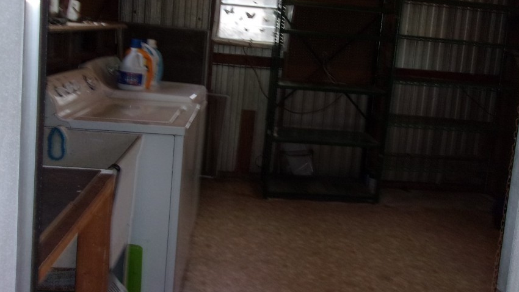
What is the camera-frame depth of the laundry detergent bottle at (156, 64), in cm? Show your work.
Opposite edges: (148, 39), (159, 83)
Actual span across the view ≈ 28.3 cm
Apparent span = √((159 − 148)² + (83 − 39)²) = 45 px
Focal length ≈ 490 px
Distance from the camera = focal length × actual span ÷ apparent span = 490 × 28.3 ÷ 45 = 308.2 cm
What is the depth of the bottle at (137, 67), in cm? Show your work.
Opposite edges: (135, 39), (135, 90)
Actual span across the view ≈ 29.6 cm
Apparent span = 90 − 39 = 51 px
Distance from the camera = focal length × actual span ÷ apparent span = 490 × 29.6 ÷ 51 = 284.4 cm
